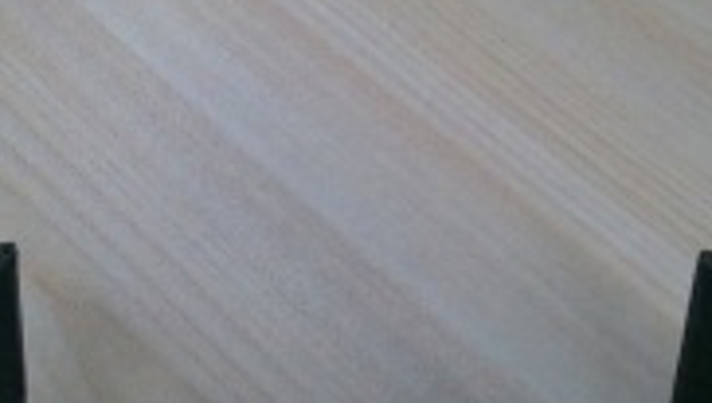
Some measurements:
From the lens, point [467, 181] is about fifteen centimetres away.
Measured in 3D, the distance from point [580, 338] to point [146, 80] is eight centimetres.
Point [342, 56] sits sixteen centimetres from the camera.
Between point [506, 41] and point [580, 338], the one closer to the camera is point [580, 338].
